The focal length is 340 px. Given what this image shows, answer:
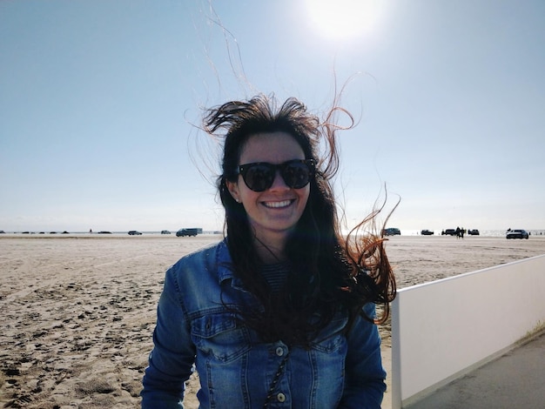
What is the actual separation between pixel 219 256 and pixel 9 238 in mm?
54143

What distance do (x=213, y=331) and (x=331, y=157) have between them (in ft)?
3.44

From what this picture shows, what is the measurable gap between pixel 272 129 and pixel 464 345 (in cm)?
327

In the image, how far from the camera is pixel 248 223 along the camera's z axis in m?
1.63

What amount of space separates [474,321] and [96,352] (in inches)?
187

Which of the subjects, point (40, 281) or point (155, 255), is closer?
point (40, 281)

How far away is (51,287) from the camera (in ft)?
30.3

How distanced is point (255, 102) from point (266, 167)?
353mm

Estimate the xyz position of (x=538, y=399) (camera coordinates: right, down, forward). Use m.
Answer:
(2.38, 1.75, 3.06)

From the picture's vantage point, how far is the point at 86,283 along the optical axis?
32.6ft

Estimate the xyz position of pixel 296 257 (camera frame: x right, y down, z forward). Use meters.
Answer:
(0.11, 0.24, 1.55)

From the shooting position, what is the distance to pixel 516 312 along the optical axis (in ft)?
14.3

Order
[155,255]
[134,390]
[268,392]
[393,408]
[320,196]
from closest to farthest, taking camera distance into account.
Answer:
[268,392] < [320,196] < [393,408] < [134,390] < [155,255]

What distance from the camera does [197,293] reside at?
1.45 metres

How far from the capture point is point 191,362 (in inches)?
58.2

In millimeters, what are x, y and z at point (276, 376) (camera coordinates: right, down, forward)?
(15, 668, 1328)

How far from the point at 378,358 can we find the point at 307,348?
0.36 meters

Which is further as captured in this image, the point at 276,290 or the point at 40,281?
the point at 40,281

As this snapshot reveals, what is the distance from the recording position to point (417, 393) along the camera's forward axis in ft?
9.75

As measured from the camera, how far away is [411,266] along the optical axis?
13.3 m

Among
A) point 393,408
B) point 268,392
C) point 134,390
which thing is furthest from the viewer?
point 134,390

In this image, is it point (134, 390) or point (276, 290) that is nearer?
point (276, 290)

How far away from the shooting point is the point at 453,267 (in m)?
13.0
